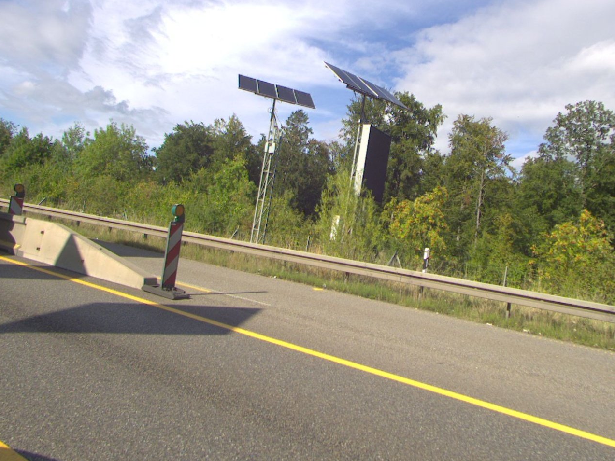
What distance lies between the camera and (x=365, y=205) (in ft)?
42.6

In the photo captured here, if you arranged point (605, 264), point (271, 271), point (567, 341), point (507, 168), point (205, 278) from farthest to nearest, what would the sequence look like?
point (507, 168) > point (605, 264) > point (271, 271) > point (205, 278) > point (567, 341)

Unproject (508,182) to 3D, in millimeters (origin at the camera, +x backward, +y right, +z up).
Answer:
(-54700, 23670, 5391)

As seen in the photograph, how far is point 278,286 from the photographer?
434 inches

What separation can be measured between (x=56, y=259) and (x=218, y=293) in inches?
136

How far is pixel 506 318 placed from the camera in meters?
9.78

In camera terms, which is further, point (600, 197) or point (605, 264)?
point (600, 197)

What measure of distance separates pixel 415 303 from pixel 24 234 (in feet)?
28.2

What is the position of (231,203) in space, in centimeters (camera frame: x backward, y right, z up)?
(-3109, -485, 168)

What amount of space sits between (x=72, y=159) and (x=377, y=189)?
5339 cm

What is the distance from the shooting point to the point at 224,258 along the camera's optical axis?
45.5ft

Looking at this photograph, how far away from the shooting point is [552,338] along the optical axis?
8.72m

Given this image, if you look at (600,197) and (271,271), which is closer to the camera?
(271,271)

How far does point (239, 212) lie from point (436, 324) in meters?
21.9

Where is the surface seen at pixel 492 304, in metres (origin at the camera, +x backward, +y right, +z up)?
(-10.89, 4.30, -1.67)

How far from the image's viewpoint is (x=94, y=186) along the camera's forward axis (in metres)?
42.7

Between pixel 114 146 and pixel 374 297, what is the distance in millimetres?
49034

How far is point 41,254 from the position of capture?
32.7 feet

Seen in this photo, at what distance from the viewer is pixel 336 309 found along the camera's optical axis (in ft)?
29.0

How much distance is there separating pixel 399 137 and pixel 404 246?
4884 cm

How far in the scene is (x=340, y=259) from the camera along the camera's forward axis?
1195 centimetres

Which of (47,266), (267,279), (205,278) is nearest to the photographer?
(47,266)

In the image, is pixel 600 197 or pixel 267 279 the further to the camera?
pixel 600 197
